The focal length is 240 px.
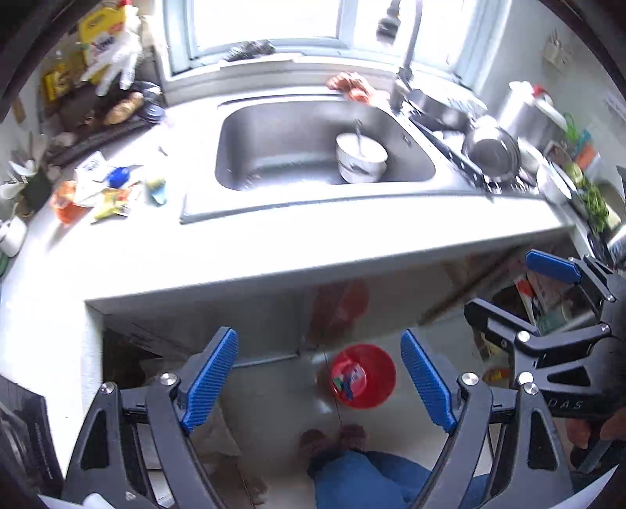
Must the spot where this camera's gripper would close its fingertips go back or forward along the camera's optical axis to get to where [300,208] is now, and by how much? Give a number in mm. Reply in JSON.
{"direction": "forward", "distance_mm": 143}

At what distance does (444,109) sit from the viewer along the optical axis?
459 mm

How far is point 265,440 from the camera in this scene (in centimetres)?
70.7

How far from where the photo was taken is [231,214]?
0.263 m

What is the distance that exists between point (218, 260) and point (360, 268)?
153 millimetres

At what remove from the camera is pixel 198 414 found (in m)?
0.066

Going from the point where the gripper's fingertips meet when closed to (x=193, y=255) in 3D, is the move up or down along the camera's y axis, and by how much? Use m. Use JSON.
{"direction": "up", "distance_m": 0.044}

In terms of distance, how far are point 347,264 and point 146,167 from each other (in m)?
0.369

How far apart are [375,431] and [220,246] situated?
0.904 m

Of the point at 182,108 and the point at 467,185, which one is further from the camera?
the point at 182,108

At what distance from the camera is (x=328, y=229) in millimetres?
260

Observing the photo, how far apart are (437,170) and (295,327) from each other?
432 millimetres

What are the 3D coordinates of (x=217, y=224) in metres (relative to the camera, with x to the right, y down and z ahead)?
(-0.114, -0.044, 0.253)

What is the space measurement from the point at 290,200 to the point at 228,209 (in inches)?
2.91

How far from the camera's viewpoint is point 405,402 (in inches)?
31.98

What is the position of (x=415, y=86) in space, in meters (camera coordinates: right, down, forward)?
(0.262, -0.476, 0.472)

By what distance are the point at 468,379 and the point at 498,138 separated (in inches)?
19.56

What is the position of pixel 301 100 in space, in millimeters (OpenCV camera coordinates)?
(-39, -399, 485)

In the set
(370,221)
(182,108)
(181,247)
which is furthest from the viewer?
(182,108)

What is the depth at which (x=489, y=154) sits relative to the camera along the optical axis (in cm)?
34.5

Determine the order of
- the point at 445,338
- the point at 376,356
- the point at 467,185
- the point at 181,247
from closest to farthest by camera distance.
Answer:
the point at 181,247 → the point at 467,185 → the point at 376,356 → the point at 445,338

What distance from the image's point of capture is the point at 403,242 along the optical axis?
0.858ft

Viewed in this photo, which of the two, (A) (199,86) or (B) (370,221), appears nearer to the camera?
(B) (370,221)

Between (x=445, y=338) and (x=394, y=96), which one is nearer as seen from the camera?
(x=394, y=96)

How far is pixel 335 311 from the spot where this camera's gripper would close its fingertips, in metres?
0.362

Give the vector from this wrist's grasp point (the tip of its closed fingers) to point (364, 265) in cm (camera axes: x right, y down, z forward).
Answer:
(5.2, -3.3, 12.9)

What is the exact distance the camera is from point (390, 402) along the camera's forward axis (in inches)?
31.93
